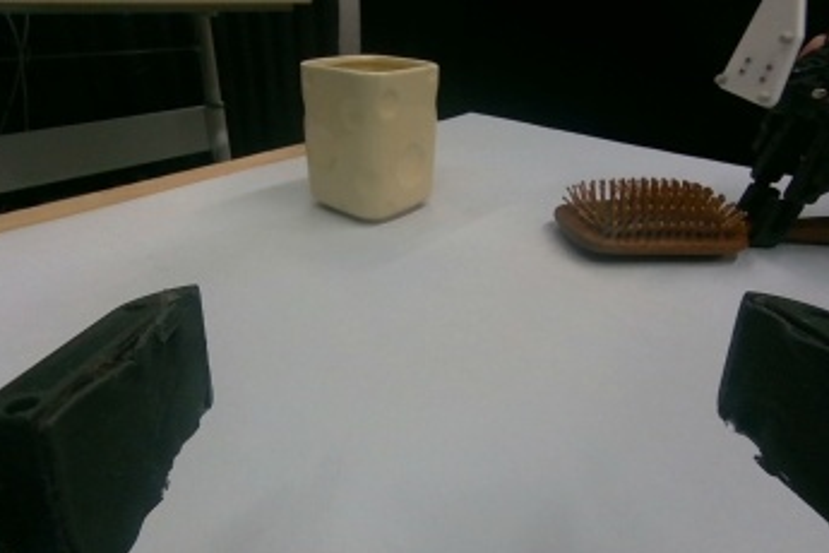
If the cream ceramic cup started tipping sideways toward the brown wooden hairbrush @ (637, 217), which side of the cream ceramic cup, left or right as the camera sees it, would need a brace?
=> Right.
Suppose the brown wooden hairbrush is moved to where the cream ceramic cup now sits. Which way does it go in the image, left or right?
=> Left.
